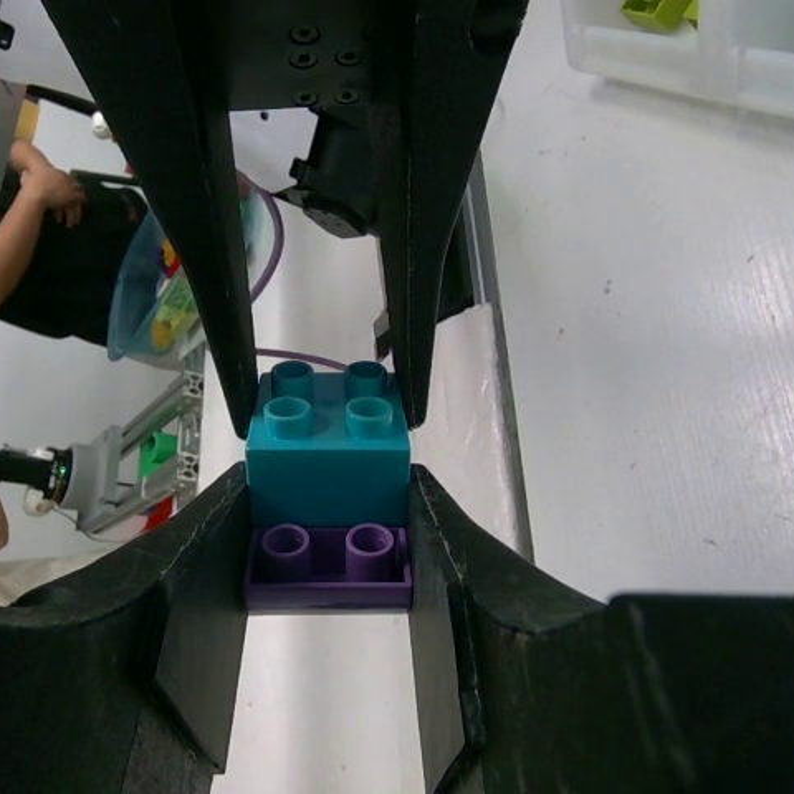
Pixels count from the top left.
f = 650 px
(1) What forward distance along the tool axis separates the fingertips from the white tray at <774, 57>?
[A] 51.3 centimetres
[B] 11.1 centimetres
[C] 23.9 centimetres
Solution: [C] 23.9 centimetres
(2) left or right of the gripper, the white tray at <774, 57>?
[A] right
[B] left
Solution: [A] right
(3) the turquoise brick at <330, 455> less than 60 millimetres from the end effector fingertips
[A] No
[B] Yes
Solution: [B] Yes
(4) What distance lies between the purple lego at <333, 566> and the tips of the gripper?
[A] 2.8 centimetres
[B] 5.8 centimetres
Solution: [A] 2.8 centimetres
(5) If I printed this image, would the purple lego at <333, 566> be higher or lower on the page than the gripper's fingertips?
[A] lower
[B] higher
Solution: [A] lower
